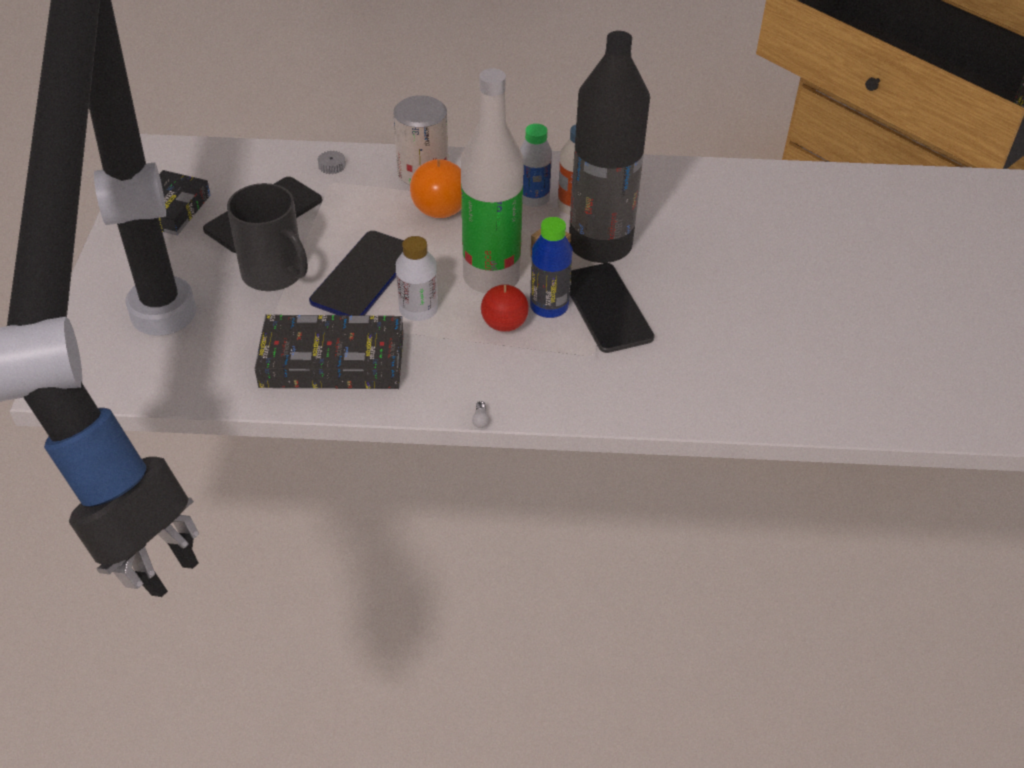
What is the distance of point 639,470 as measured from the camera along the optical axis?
8.018ft

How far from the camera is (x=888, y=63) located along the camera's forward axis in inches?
92.77

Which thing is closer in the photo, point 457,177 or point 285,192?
point 285,192

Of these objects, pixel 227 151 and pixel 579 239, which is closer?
pixel 579 239

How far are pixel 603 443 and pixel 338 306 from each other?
388 mm

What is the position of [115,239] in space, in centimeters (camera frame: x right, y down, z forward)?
(-53.6, -19.5, 159.3)

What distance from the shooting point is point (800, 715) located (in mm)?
2074

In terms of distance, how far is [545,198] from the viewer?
1652 mm

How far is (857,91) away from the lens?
244.6 cm

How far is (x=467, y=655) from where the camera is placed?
2144 mm

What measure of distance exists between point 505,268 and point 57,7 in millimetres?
596

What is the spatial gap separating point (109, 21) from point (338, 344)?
0.436 metres

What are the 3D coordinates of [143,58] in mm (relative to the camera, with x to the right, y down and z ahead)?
(-1087, -960, 3472)

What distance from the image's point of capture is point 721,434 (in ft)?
4.507

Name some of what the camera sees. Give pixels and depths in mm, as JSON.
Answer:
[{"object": "bottle", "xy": [536, 166], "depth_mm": 1603}]

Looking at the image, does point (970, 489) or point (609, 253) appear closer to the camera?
point (609, 253)

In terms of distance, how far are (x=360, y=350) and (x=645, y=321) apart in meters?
0.361

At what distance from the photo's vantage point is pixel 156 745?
2016 millimetres
